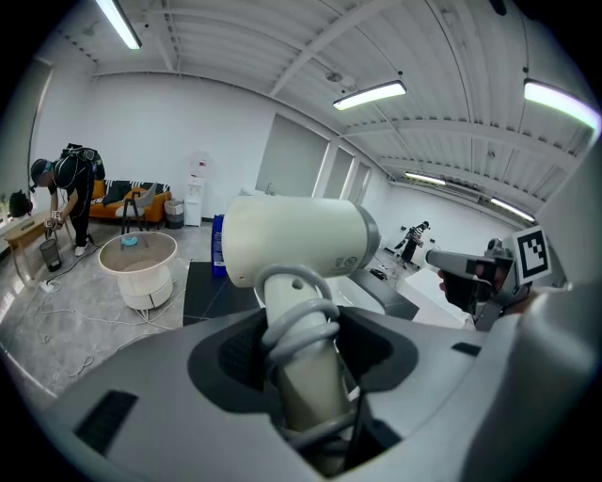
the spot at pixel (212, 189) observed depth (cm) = 222.5
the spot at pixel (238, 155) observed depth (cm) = 220.1
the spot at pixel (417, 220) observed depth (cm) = 384.1
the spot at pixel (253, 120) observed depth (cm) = 202.3
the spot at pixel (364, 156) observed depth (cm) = 362.0
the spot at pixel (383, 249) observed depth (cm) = 447.2
